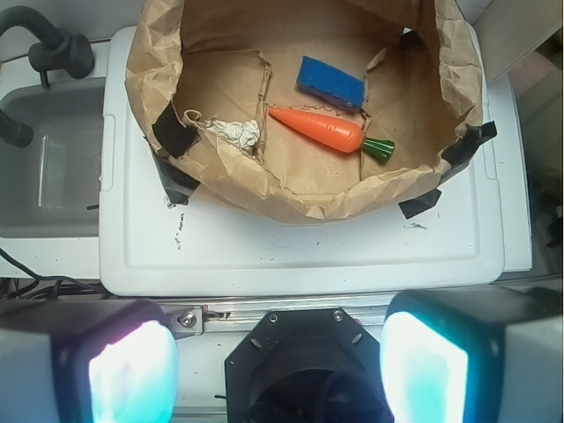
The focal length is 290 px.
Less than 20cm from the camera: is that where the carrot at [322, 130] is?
No

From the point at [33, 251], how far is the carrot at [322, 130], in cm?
Around 34.6cm, point to point.

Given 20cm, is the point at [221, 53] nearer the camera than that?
No

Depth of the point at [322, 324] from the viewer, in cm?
That's 27.0cm.

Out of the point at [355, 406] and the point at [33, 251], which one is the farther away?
The farther one is the point at [33, 251].

